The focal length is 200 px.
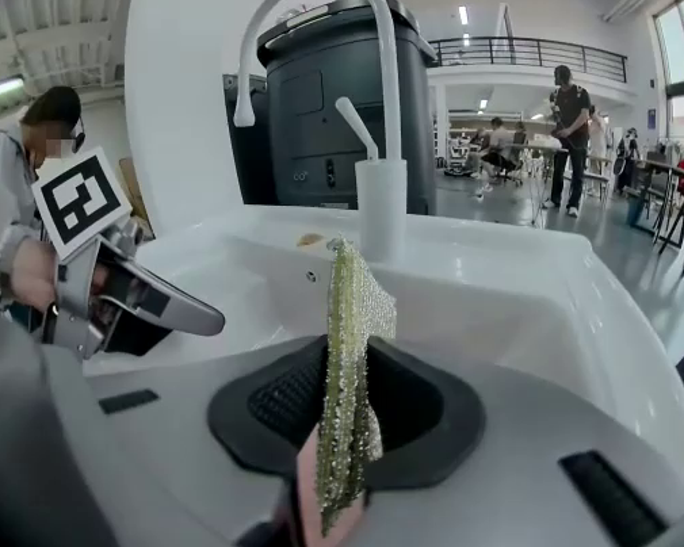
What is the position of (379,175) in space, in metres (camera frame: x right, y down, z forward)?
(0.036, -0.093, 0.177)

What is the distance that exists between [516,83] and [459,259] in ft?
19.962

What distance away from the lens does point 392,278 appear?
0.219 meters

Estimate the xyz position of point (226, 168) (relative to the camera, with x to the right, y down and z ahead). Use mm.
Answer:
(-326, -279, 478)

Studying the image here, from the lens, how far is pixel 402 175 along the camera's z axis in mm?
183

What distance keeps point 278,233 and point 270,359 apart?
11.84 inches

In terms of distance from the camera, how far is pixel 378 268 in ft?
0.742

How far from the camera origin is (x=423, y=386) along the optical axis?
0.070 metres

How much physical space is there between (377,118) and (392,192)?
400 millimetres

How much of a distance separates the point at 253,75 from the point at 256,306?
3.584ft

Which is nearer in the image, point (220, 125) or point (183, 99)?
point (183, 99)

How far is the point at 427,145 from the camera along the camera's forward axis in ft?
1.565

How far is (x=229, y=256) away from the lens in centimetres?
40.2

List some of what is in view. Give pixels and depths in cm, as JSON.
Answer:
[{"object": "scrubber", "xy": [350, 359], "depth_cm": 9.4}]

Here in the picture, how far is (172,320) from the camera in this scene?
14.2 centimetres

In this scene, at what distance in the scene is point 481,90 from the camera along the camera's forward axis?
2978mm

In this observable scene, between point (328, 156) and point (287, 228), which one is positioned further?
point (328, 156)

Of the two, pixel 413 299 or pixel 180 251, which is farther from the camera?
pixel 180 251
